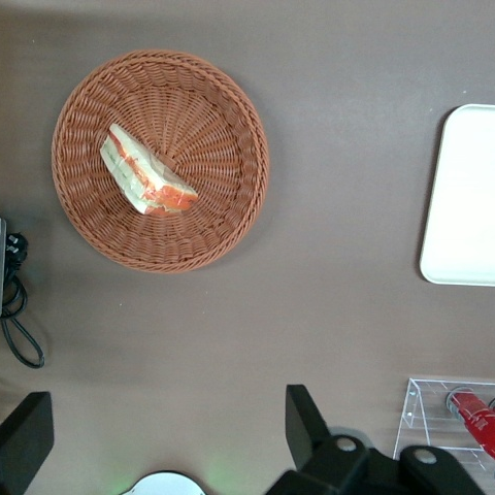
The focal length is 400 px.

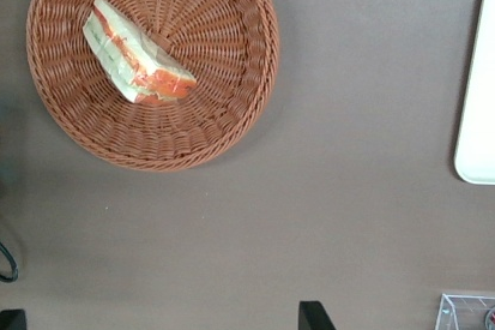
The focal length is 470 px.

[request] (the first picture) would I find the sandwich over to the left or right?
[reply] left
